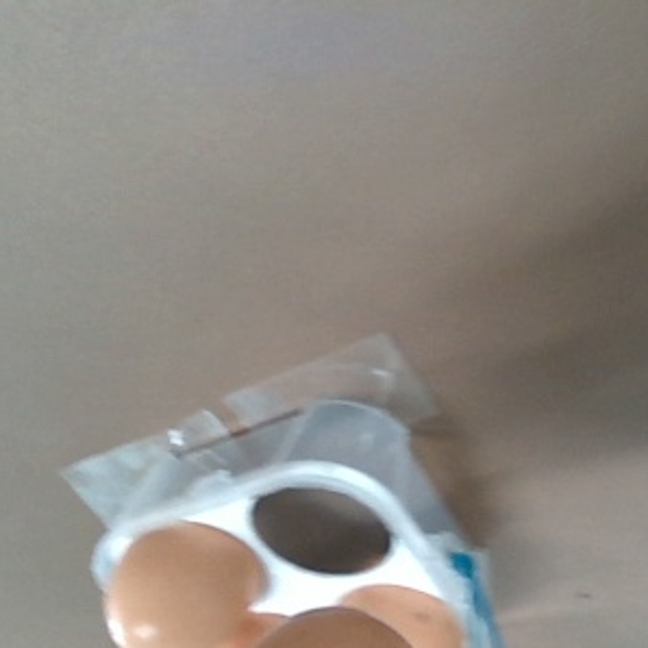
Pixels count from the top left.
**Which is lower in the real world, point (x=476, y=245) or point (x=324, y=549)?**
It's point (x=476, y=245).

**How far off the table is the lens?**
It's 7.4 in up.

